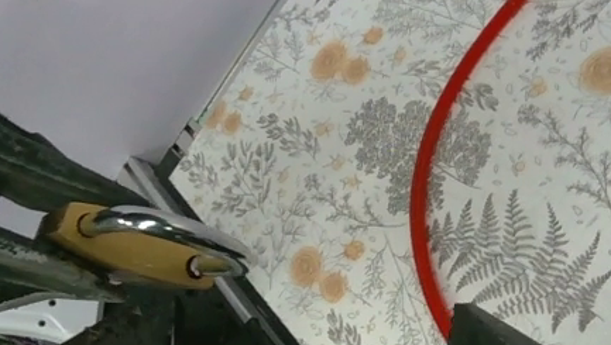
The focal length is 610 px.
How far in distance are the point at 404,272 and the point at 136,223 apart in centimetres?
40.8

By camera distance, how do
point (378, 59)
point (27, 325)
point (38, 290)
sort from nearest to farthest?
point (38, 290), point (27, 325), point (378, 59)

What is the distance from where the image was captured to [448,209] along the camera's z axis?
510 mm

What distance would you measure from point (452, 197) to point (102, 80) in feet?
1.529

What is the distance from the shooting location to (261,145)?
67.7cm

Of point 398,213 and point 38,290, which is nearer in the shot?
point 38,290

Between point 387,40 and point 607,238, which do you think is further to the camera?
point 387,40

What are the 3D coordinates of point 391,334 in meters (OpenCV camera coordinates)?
(0.072, 0.136, 0.500)

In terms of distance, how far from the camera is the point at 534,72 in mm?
505

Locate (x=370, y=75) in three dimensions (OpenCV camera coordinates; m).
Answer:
(0.063, -0.094, 0.613)

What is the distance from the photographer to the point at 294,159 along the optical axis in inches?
25.14

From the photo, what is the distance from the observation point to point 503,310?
45.0 centimetres

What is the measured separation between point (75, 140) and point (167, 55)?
0.158m

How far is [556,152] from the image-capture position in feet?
1.536

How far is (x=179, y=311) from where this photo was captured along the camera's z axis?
1.841ft

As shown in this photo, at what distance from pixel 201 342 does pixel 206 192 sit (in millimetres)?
190

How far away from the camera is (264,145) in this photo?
67.5cm
